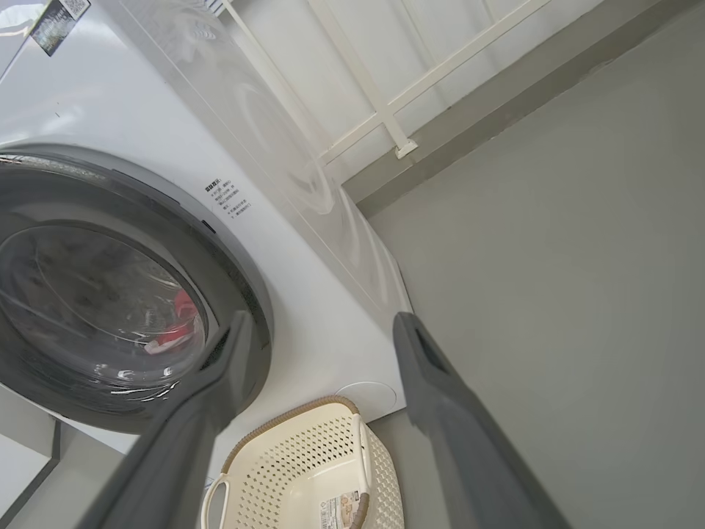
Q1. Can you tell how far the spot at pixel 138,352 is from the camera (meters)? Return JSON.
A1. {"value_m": 0.603}

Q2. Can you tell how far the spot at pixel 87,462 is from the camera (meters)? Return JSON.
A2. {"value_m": 1.248}

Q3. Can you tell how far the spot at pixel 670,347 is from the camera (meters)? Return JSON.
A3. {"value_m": 0.504}

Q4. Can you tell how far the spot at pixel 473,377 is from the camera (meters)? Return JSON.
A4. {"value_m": 0.631}

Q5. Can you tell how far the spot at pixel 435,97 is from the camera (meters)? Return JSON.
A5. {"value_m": 1.396}

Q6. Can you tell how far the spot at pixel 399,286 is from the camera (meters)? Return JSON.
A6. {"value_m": 0.830}

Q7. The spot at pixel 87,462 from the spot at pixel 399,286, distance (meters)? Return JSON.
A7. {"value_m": 1.437}

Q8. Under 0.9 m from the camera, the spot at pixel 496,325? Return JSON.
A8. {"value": true}

